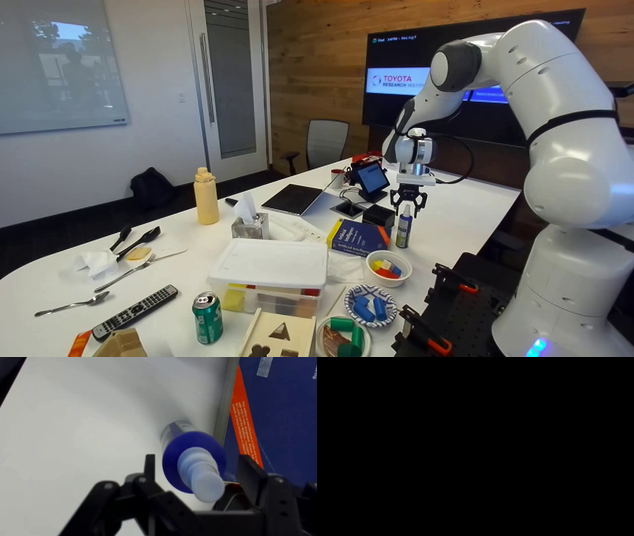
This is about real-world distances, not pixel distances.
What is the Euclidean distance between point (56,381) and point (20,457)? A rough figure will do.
That's roughly 5 inches.
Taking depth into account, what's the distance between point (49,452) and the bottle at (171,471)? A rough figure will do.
About 9 inches apart.
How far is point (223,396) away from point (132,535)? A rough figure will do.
Straight line: 10 inches.
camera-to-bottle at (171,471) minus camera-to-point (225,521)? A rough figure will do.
That's about 3 inches.
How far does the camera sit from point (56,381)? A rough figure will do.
The camera is 12 inches from point (56,381).
